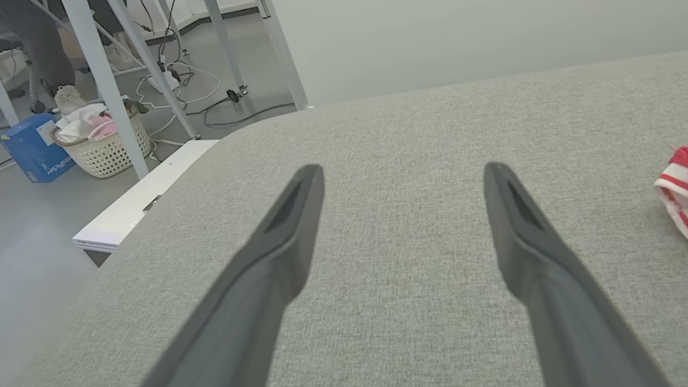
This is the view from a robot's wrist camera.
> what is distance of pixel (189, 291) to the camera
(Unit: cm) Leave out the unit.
31
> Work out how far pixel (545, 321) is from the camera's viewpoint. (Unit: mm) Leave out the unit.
71
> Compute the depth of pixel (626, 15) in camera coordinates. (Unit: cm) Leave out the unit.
54
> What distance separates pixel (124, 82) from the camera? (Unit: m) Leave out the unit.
2.37
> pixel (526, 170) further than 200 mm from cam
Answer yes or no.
yes
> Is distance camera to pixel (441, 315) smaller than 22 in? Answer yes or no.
yes
